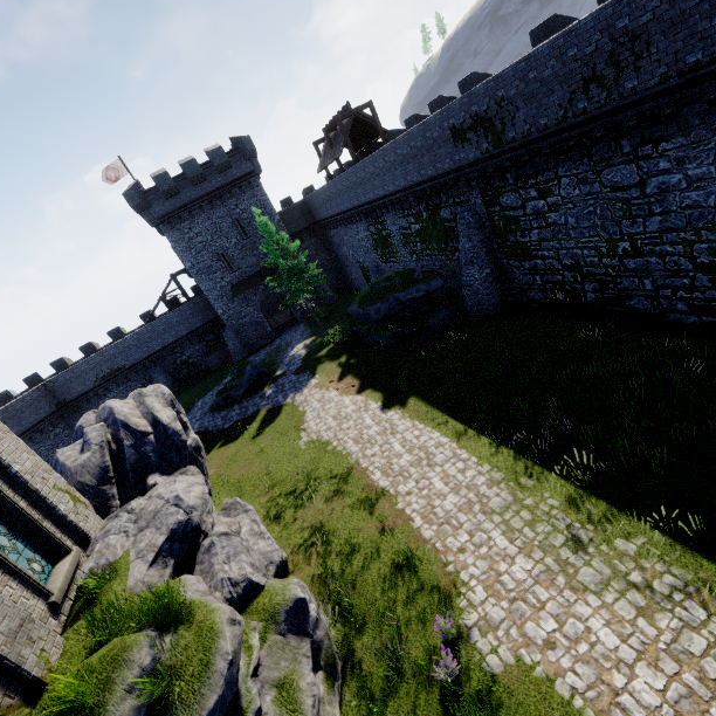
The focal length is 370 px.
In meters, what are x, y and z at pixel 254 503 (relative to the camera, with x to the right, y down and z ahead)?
(-4.06, 5.69, 14.68)

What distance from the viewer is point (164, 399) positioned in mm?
15302

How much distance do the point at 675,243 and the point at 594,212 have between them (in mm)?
2905

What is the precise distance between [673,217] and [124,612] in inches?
712

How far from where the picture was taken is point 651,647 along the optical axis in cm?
667

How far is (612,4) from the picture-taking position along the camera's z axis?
9966mm

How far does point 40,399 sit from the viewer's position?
34.3 m

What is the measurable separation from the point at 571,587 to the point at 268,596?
684cm

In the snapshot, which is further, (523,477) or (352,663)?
(523,477)

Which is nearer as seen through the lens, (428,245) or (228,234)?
(428,245)

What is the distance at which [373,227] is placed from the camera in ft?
99.3

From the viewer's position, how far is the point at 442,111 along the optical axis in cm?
1689

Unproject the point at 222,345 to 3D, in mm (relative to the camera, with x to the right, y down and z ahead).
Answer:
(-14016, -1301, 38902)

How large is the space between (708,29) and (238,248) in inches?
1314

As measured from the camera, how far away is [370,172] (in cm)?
2504

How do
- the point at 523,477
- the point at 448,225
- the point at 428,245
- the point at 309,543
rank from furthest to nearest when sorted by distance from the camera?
1. the point at 428,245
2. the point at 448,225
3. the point at 309,543
4. the point at 523,477

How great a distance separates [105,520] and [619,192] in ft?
64.4

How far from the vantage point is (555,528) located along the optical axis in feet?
30.2

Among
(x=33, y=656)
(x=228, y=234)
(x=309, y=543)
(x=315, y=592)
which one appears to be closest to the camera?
(x=33, y=656)

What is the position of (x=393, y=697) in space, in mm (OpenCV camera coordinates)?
(735, 7012, 7709)

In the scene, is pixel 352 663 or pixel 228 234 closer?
pixel 352 663

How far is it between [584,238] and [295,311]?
28.5 metres

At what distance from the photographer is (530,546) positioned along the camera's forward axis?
910 cm
